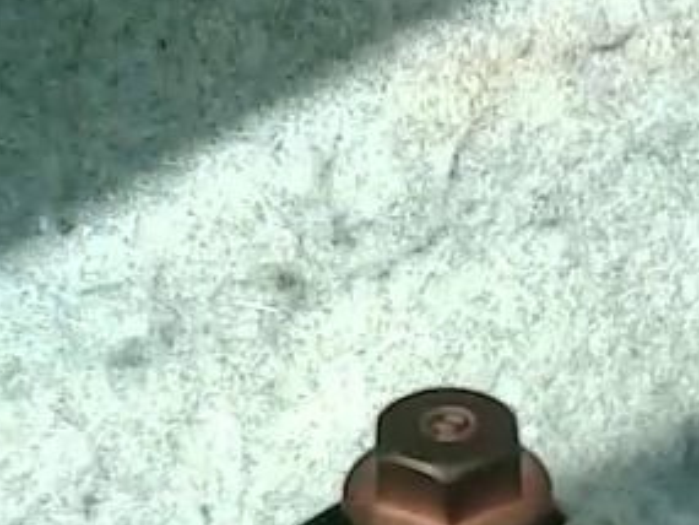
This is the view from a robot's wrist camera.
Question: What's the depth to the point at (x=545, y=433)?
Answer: 0.198 meters

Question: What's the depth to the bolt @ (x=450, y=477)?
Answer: 0.109 meters

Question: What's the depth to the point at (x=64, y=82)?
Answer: 0.216 meters

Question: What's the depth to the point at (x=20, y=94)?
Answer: 0.218 meters

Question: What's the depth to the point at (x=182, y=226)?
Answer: 0.212 meters

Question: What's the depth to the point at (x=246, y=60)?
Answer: 0.209 meters

